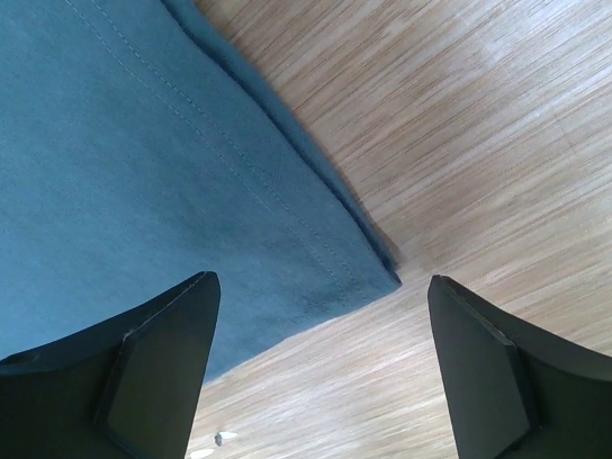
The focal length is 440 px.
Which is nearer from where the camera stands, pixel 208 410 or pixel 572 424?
pixel 572 424

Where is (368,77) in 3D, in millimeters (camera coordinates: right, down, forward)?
(17, -42, 122)

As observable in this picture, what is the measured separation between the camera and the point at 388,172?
137mm

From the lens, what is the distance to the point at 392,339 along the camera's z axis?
0.178 meters

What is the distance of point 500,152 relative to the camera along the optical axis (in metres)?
0.128

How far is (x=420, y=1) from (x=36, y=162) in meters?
0.131

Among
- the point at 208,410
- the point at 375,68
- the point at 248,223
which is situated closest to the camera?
the point at 375,68

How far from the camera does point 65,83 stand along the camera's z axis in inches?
5.27

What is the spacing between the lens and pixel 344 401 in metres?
0.205

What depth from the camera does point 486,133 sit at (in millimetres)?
126

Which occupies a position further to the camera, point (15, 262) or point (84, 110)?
point (15, 262)

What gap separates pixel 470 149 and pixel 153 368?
4.08 inches

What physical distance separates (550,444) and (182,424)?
9.0 centimetres

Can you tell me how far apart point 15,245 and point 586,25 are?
0.204m

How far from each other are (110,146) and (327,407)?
0.489ft

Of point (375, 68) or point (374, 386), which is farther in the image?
point (374, 386)

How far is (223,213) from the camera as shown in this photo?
0.152 m

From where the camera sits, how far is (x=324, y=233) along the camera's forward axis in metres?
0.150

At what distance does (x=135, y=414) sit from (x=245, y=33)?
0.318 feet

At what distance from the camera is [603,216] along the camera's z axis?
0.135 m

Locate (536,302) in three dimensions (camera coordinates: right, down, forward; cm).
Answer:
(8.5, 2.7, 15.8)

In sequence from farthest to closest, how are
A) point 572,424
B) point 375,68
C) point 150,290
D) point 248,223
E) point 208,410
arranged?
point 208,410
point 150,290
point 248,223
point 375,68
point 572,424

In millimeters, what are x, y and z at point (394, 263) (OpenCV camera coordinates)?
(32, 12, 157)
